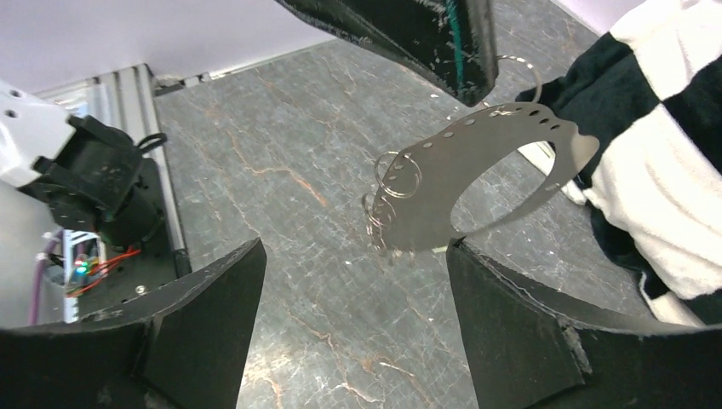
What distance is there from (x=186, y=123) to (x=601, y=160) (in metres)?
0.523

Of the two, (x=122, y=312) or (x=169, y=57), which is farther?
(x=169, y=57)

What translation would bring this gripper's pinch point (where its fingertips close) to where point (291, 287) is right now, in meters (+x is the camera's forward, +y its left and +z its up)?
(0.243, 0.071, -0.071)

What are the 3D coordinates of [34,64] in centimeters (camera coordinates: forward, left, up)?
(53.2, 47.3, 20.6)

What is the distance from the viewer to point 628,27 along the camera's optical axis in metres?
0.402

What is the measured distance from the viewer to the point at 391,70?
0.571 m

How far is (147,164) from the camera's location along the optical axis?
1.549 feet

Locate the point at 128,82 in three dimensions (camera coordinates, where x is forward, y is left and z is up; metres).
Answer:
(0.569, 0.360, 0.192)

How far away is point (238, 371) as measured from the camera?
118 millimetres

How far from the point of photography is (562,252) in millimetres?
406

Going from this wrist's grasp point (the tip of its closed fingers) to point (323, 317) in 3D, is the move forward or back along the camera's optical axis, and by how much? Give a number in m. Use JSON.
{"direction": "forward", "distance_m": 0.226}

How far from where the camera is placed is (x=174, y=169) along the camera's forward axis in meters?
0.479

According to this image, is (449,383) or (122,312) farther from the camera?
(449,383)

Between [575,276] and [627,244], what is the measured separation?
0.064 metres

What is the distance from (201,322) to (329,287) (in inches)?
12.11

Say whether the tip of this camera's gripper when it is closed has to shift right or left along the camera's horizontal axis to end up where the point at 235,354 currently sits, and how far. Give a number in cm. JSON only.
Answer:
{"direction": "left", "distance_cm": 3.7}

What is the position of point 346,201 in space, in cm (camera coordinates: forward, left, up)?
(44.8, 1.5, 0.5)

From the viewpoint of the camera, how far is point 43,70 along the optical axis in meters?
0.544

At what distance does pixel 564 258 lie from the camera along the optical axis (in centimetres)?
40.3

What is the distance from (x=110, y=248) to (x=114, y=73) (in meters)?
0.332

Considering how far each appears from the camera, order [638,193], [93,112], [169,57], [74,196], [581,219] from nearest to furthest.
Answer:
1. [74,196]
2. [638,193]
3. [581,219]
4. [93,112]
5. [169,57]

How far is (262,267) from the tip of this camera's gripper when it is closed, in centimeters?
3.8

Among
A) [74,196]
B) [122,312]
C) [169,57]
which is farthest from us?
[169,57]

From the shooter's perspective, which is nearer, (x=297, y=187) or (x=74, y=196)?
(x=74, y=196)

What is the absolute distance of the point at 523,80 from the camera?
0.553m

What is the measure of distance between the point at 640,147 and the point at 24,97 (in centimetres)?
54.2

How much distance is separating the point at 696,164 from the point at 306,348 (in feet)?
1.241
